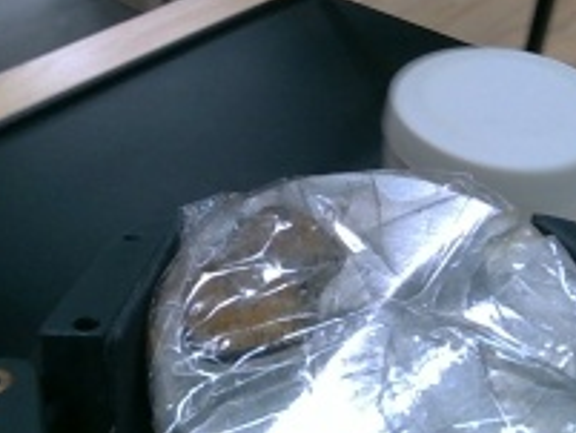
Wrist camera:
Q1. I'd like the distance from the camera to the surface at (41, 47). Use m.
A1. 1.860 m

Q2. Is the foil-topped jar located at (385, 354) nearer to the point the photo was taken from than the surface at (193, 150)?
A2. yes

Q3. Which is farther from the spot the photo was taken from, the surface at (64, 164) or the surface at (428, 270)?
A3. the surface at (64, 164)

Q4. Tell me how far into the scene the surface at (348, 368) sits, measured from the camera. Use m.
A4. 0.070 m

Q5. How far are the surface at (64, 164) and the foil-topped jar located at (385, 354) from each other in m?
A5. 0.312 m

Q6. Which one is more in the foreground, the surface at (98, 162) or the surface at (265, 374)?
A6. the surface at (265, 374)

